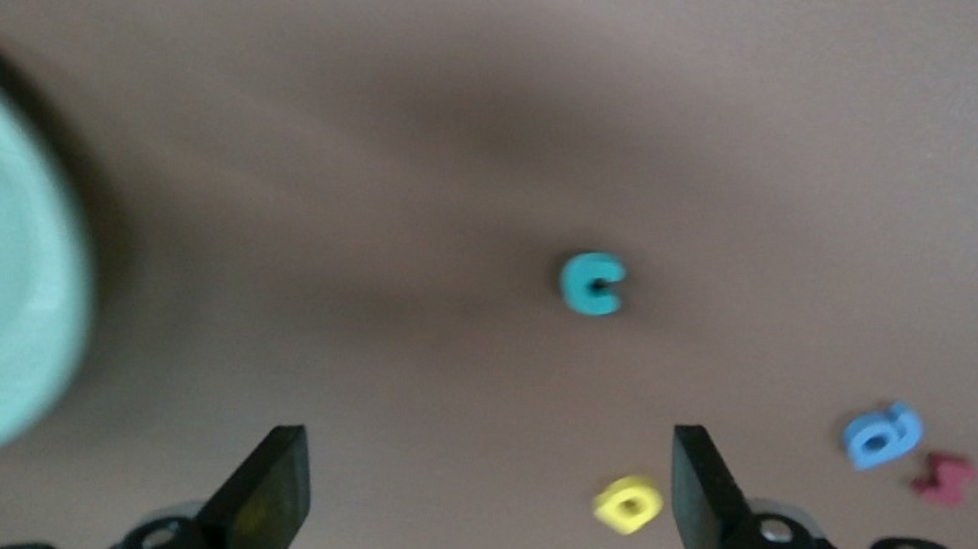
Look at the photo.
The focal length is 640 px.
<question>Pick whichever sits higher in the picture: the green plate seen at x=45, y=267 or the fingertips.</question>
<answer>the green plate seen at x=45, y=267</answer>
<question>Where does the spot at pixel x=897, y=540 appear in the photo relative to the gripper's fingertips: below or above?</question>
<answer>below</answer>
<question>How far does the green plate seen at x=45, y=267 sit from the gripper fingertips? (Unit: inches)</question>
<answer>8</answer>
